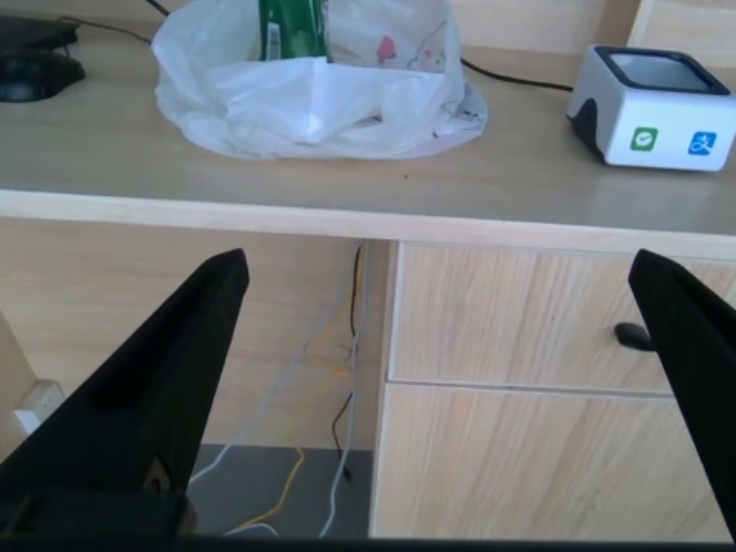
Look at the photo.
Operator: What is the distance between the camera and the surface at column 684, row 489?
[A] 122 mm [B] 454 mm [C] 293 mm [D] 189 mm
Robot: [B]
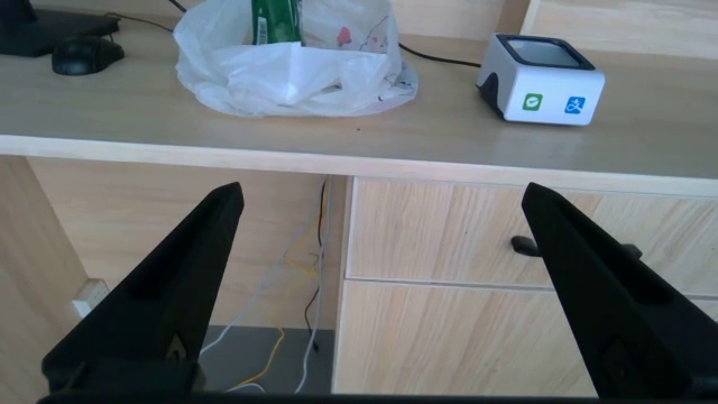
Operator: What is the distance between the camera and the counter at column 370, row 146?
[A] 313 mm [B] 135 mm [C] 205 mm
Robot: [A]
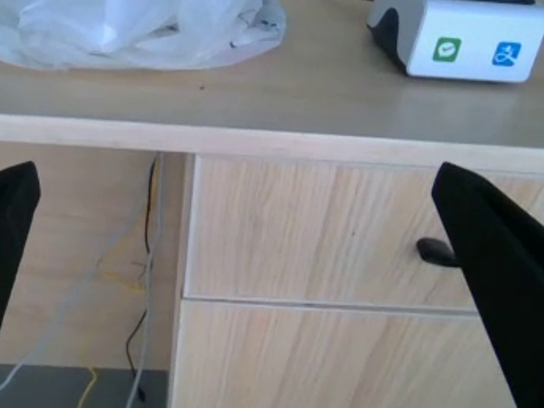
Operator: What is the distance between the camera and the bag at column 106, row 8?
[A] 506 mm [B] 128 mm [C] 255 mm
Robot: [C]
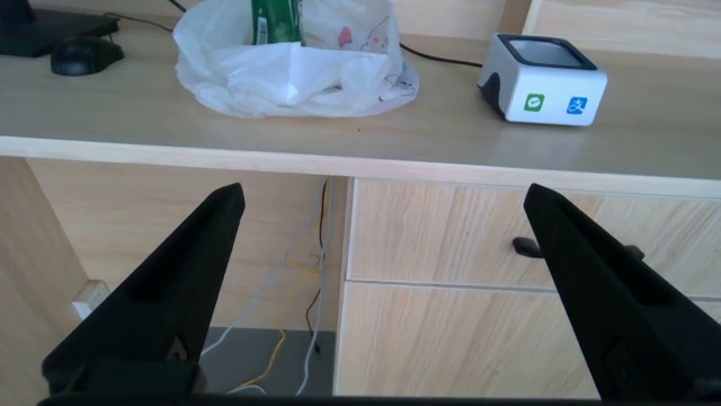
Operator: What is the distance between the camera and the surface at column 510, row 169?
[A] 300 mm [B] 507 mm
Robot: [A]
